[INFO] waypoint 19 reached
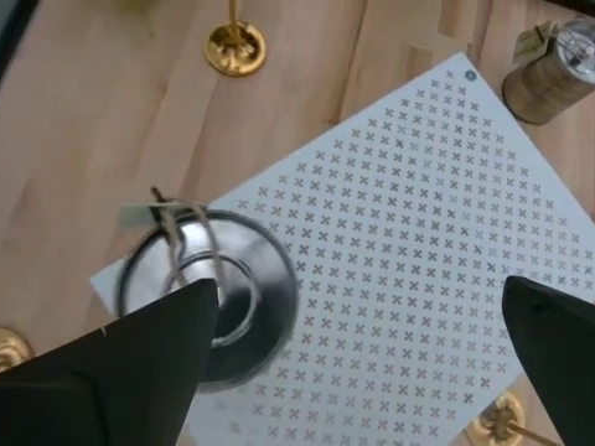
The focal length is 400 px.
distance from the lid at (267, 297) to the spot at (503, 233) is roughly 202 mm
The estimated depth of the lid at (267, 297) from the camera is 178 mm.
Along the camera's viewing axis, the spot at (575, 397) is 76 mm out.
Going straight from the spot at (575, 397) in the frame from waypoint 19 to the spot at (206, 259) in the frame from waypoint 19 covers 141 mm.
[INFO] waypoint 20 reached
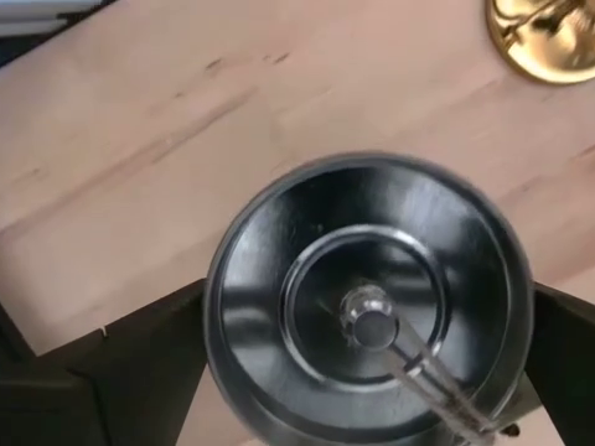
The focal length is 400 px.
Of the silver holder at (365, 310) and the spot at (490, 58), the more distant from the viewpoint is the spot at (490, 58).
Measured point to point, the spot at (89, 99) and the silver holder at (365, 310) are 153 mm apart.
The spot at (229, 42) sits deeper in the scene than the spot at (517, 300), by 81 mm.
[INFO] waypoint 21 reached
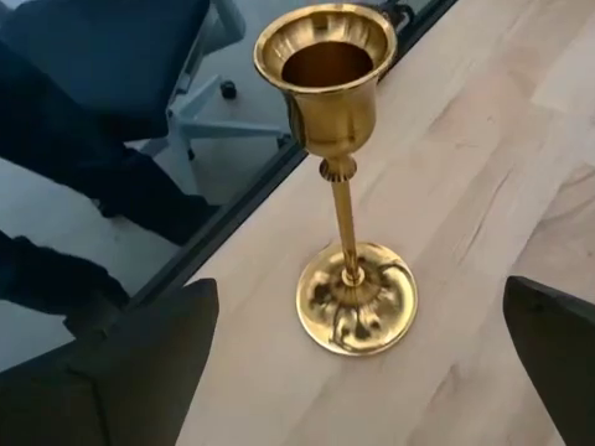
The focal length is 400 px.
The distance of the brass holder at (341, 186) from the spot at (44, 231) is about 1514 mm.
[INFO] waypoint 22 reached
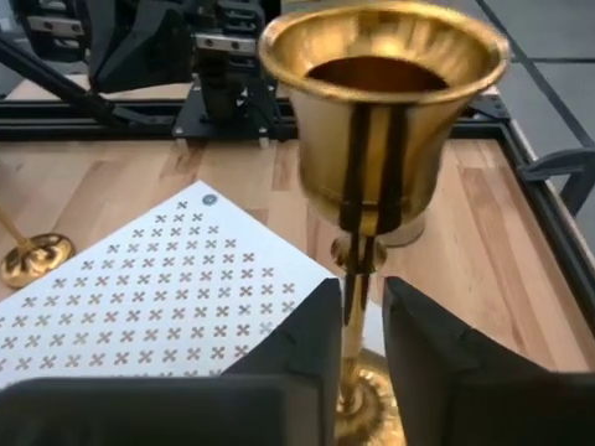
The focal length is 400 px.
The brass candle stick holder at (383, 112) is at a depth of 59 mm.
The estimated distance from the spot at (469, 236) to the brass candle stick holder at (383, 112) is 392 mm.
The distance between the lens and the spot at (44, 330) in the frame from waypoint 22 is 209 mm.
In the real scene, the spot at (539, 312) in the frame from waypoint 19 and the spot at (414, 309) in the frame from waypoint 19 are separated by 188 mm, point to point.
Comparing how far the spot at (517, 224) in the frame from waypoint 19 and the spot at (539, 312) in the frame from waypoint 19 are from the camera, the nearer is the spot at (539, 312) in the frame from waypoint 19.
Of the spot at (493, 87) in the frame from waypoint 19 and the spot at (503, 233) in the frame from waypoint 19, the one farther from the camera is the spot at (493, 87) in the frame from waypoint 19.
